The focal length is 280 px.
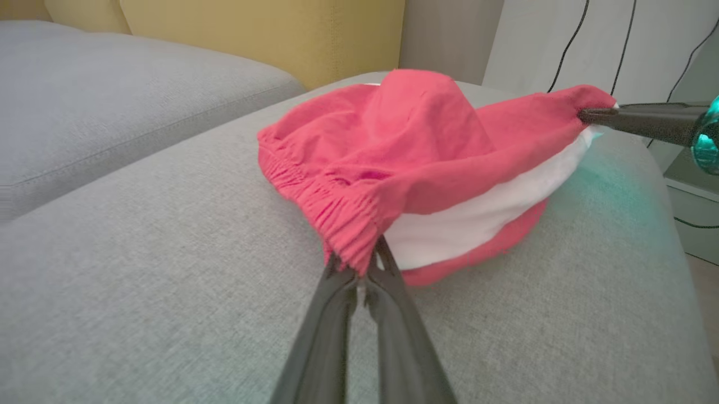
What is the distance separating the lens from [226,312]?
137 mm

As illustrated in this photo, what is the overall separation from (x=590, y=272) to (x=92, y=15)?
6.379 ft

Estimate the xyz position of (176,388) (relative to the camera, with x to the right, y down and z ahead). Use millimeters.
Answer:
(-76, 73, 111)

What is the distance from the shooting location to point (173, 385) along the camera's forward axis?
112mm

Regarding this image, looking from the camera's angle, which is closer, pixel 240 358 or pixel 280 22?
pixel 240 358

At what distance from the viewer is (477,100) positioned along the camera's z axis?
0.397 metres

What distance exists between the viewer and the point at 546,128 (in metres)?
0.231

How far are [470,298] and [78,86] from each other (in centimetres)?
68.4

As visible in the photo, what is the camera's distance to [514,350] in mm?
135

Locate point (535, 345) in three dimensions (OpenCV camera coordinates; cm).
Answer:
(9.0, 6.7, 13.8)

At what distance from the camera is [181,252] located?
0.540ft

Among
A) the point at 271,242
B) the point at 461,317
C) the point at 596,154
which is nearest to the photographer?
the point at 461,317

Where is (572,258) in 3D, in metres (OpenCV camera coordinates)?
(0.145, 0.030, 0.184)

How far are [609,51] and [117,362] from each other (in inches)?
43.34

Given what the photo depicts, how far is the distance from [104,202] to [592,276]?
1.167 feet

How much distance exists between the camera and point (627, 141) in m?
0.343

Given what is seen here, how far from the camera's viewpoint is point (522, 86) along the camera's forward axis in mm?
884

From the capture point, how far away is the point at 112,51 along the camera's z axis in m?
0.642

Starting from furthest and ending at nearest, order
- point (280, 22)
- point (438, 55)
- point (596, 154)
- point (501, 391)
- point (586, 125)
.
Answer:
1. point (438, 55)
2. point (280, 22)
3. point (596, 154)
4. point (586, 125)
5. point (501, 391)

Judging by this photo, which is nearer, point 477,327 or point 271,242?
point 477,327

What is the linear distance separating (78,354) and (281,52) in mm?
710

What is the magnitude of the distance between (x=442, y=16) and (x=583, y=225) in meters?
0.722
